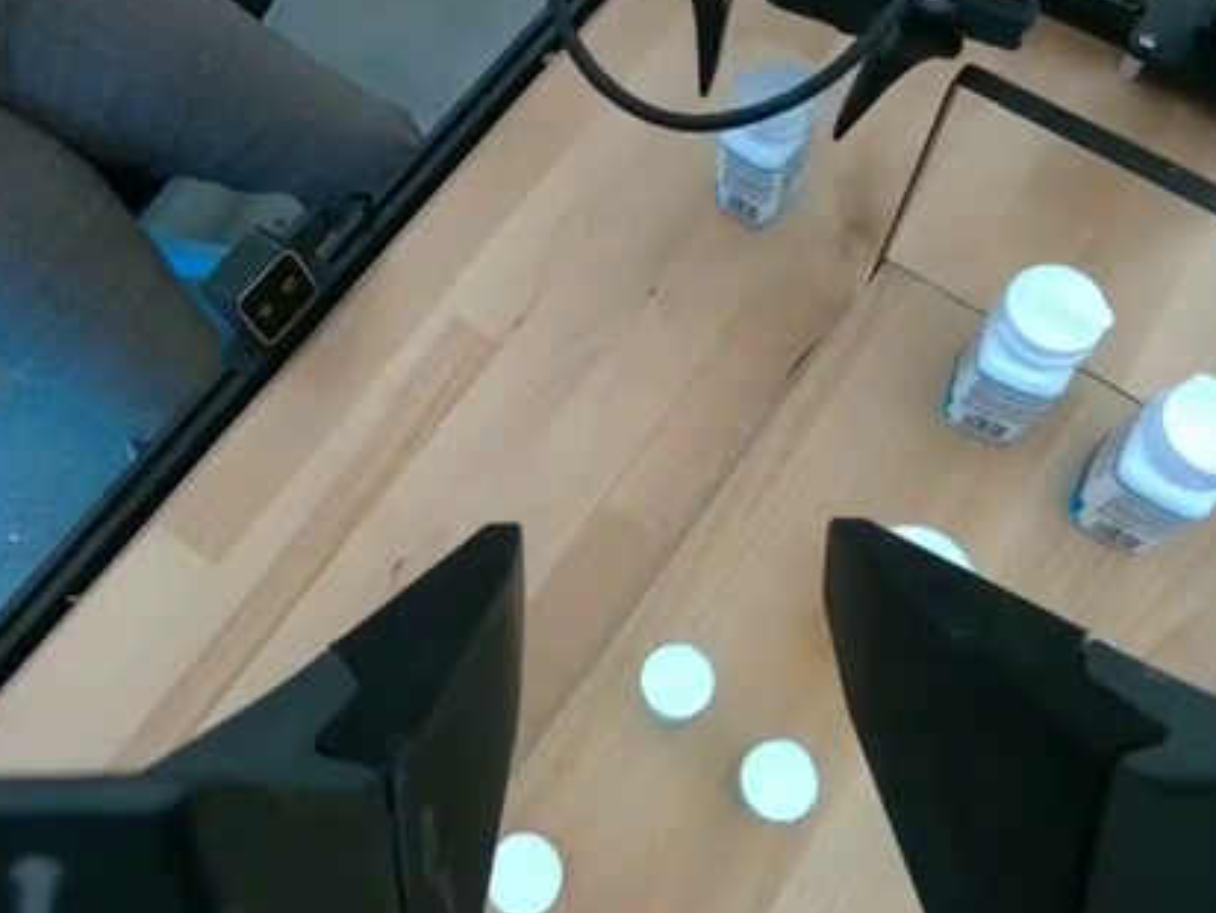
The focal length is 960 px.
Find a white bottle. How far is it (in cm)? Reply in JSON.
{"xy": [1052, 316], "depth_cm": 36.4}
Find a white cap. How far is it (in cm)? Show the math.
Location: (678, 675)
Endpoints: (650, 653), (702, 705)
Span in pixels = √((702 − 650)² + (705 − 653)²) = 74 px
Physical span ≈ 2.6 cm
Depth = focal length × physical span ÷ span in pixels = 960 × 2.6 ÷ 74 = 33.7 cm
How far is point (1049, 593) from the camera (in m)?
0.405
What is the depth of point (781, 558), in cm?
41.9
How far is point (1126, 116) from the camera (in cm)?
54.6
